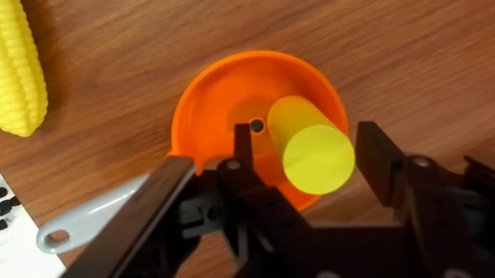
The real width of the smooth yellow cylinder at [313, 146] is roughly 2.6 cm.
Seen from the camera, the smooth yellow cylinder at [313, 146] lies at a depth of 13.9 cm.
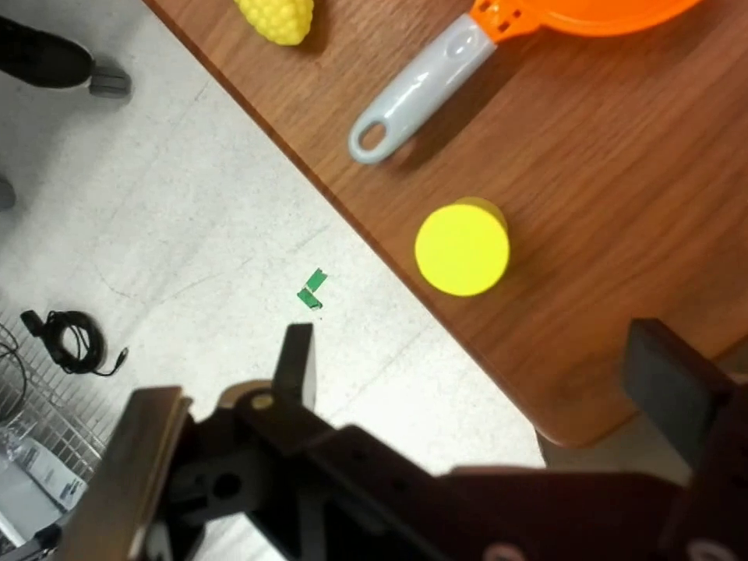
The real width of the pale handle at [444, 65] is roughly 1.8 cm.
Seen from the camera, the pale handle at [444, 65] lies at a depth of 20.2 cm.
